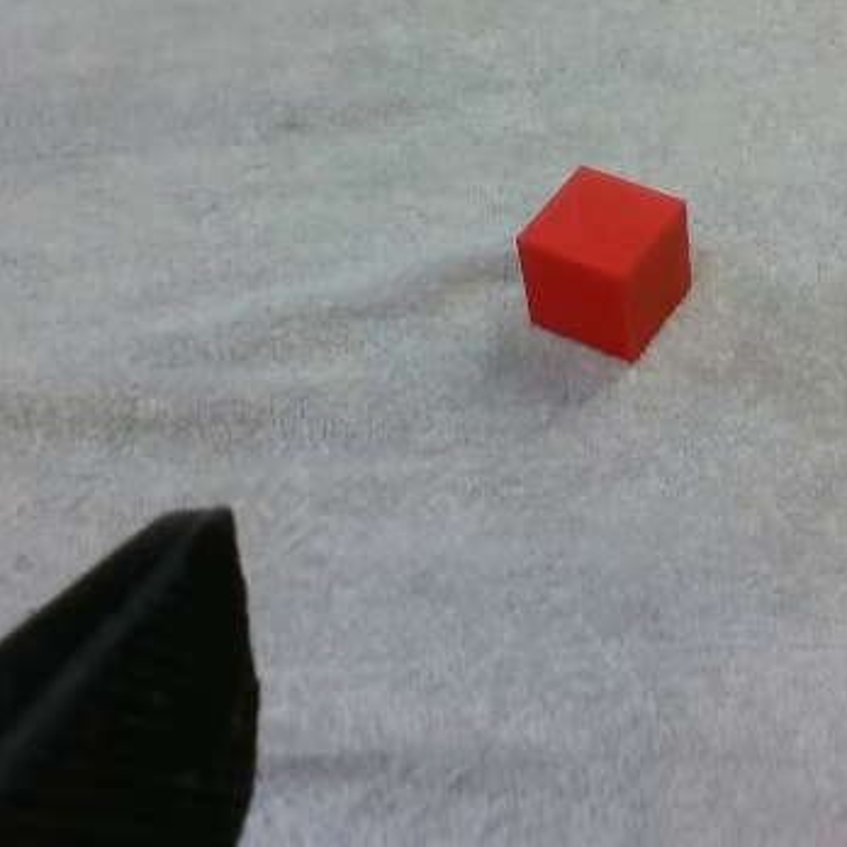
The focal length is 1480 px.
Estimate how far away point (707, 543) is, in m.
0.417
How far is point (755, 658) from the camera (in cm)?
39.1
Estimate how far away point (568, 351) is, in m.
0.471
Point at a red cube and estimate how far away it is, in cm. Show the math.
Pixel: (607, 251)
Endpoints: (573, 336), (635, 183)
Span in pixels = √((635 - 573)² + (336 - 183)²) = 165 px
Real span ≈ 5.2 cm
Distance = focal length · real span / span in pixels = 1480 · 5.2 / 165 = 46.6 cm
